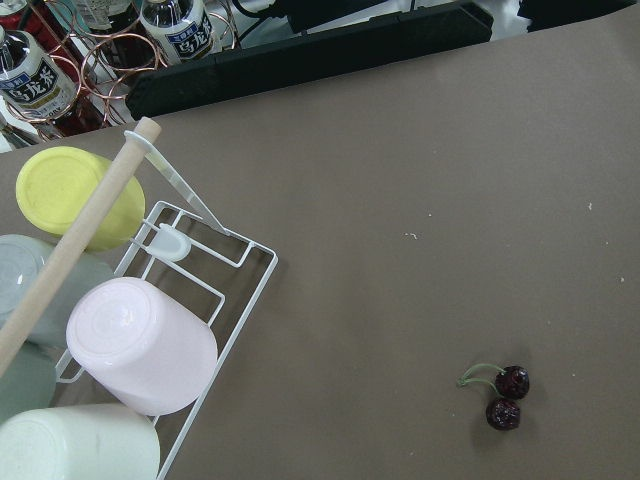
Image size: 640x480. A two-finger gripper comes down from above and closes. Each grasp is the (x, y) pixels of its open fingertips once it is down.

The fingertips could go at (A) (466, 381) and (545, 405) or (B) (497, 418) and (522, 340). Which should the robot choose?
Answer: A

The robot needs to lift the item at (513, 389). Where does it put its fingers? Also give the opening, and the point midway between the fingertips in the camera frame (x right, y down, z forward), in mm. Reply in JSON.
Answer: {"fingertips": [[475, 386], [532, 409]], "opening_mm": 46, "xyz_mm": [146, 124, 371]}

